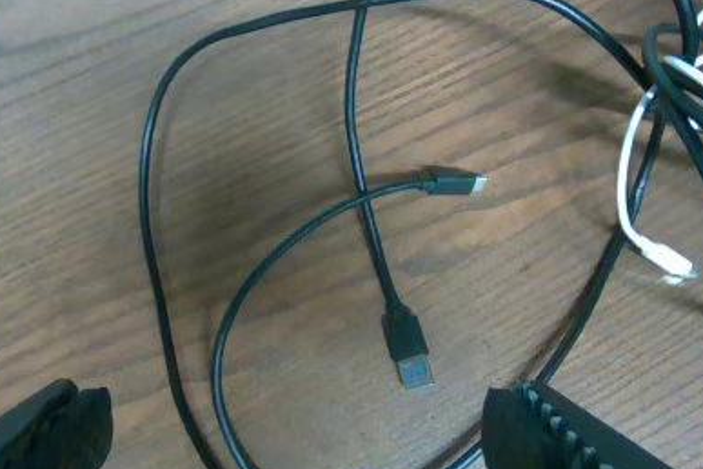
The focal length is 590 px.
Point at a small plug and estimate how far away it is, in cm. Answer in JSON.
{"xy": [400, 322], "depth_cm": 25.8}
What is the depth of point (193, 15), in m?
0.33
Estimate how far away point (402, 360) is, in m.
0.25
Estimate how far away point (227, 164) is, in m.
0.30
